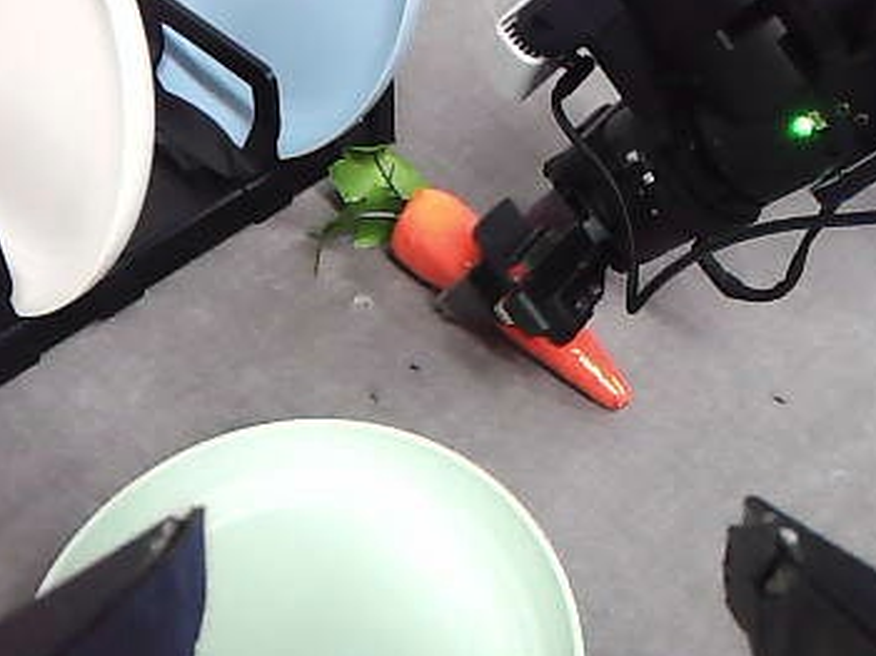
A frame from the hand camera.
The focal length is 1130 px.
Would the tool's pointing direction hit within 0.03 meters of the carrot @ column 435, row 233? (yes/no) no
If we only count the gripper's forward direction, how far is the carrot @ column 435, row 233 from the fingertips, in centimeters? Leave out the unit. 38.3
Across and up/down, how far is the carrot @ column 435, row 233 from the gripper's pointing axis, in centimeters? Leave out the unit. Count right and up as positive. (-1.7, -7.6)
